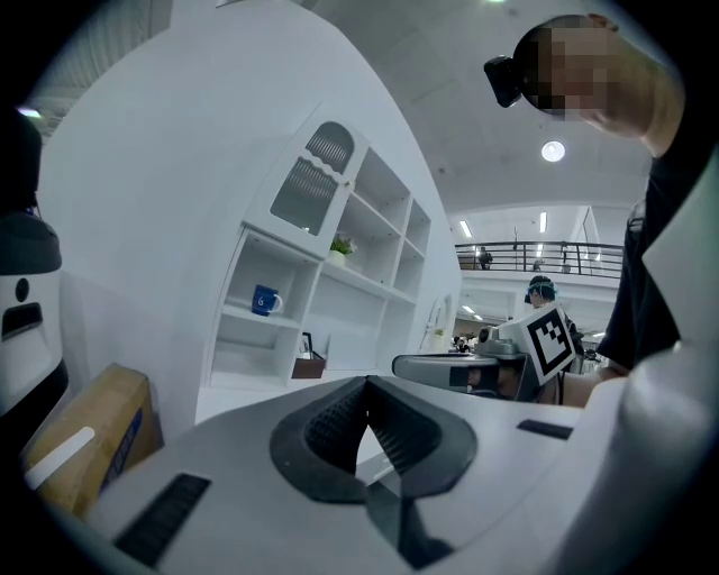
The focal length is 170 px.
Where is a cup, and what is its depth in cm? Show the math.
Pixel: (264, 298)
Opposite edges: (253, 298), (281, 304)
Size in pixels = √((281 − 253)² + (304 − 298)²) = 29 px
True size ≈ 9.1 cm
Depth = focal length × true size / size in pixels = 170 × 9.1 / 29 = 53.3 cm
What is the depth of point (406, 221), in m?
0.939
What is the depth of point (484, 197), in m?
3.972
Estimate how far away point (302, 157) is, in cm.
49.7
